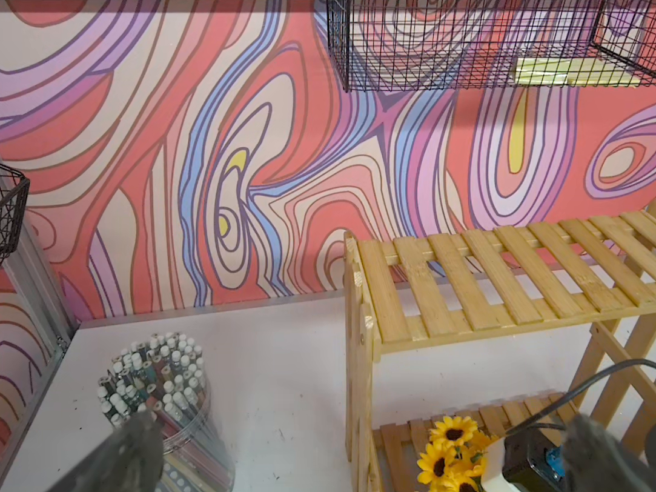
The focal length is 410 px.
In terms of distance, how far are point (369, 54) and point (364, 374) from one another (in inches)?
15.83

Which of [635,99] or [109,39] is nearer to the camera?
[109,39]

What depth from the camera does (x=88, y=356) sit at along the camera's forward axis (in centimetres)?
63.1

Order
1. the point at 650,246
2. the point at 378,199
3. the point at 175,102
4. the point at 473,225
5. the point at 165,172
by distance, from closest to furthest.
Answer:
the point at 650,246
the point at 175,102
the point at 165,172
the point at 378,199
the point at 473,225

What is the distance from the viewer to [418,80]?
21.48 inches

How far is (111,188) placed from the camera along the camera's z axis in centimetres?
58.5

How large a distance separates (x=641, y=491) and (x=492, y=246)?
0.273m

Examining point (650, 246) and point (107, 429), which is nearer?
point (650, 246)

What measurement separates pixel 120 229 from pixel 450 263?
50.7cm

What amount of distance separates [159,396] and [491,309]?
0.270 metres

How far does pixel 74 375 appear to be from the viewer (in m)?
0.604

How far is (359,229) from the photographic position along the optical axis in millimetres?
678

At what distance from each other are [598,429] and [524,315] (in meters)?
0.203

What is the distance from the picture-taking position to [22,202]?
0.356m

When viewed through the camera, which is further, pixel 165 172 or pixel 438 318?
pixel 165 172

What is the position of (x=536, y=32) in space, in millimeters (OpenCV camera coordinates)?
(295, -282, 529)

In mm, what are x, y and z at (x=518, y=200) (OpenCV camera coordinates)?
(338, -77, 689)

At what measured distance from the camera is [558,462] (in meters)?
0.263

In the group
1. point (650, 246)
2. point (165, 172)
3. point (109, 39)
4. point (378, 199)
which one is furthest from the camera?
point (378, 199)

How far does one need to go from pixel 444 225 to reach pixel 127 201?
502mm

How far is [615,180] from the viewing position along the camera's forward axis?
2.272 feet

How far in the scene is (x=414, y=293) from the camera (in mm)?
292

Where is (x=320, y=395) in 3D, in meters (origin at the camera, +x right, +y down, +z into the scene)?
(-0.008, 0.183, 0.560)
